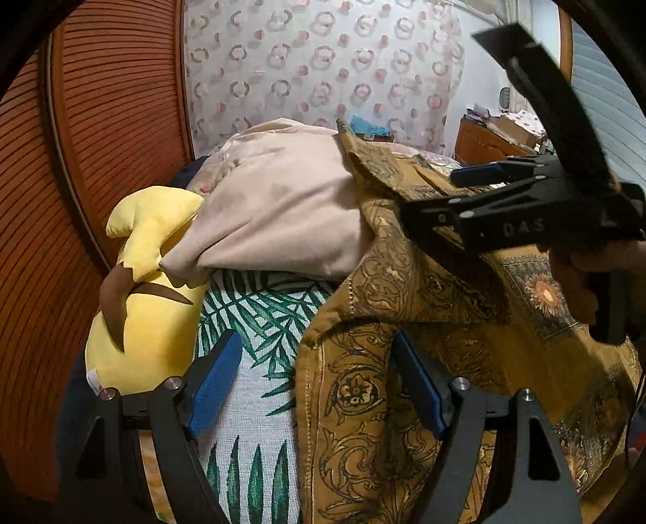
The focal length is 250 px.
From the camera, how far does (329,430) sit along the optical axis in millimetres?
92

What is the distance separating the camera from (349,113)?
1.659 m

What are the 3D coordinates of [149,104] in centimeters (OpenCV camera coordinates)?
(-57.9, -58.1, 57.7)

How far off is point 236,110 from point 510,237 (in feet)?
6.800

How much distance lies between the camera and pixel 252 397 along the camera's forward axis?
0.107 metres

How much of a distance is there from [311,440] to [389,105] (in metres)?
2.126

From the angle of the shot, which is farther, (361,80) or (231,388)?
(361,80)

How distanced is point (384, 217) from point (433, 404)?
116 millimetres

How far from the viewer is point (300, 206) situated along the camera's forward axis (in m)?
0.162

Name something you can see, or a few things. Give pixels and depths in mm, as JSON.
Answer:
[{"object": "leaf-print sheet", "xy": [258, 363], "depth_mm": 121}, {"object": "yellow plush toy", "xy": [149, 290], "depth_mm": 242}, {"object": "beige pillow", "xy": [282, 210], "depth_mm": 160}, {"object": "wooden cabinet", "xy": [488, 145], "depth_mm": 1411}]

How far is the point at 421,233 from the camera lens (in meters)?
0.158

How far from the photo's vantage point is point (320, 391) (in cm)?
10.3

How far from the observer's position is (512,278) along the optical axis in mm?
173

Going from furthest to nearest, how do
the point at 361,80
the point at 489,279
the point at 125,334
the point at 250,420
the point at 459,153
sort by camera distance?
the point at 459,153, the point at 361,80, the point at 125,334, the point at 489,279, the point at 250,420

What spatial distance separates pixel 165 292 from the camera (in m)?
0.254

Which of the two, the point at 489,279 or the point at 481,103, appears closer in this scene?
the point at 489,279

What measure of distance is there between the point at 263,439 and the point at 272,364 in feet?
0.131

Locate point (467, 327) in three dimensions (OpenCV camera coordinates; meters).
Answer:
(0.097, 0.036, 0.137)
